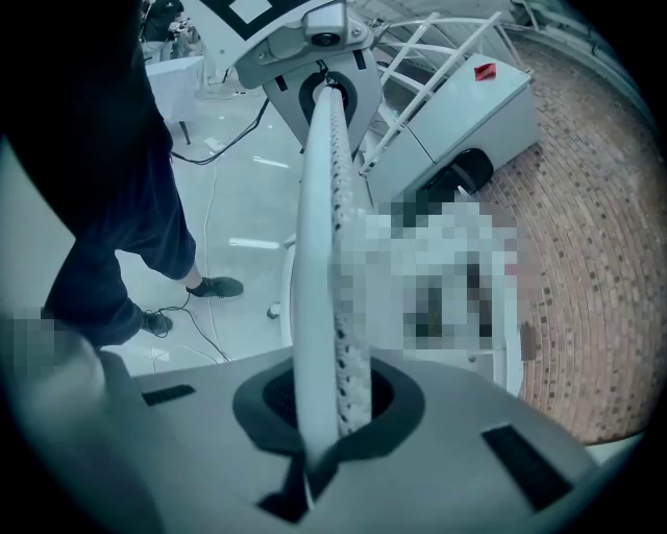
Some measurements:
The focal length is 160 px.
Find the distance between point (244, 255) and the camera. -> 0.801 meters.
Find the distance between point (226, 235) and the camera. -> 0.789 meters.
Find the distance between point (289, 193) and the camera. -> 1.058 meters.
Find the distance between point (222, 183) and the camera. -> 0.865 meters.
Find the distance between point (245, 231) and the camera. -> 0.844 meters.
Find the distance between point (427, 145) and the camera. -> 0.802 meters.
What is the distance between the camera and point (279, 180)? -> 1.062 meters.
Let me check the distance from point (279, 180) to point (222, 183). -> 0.409 meters.
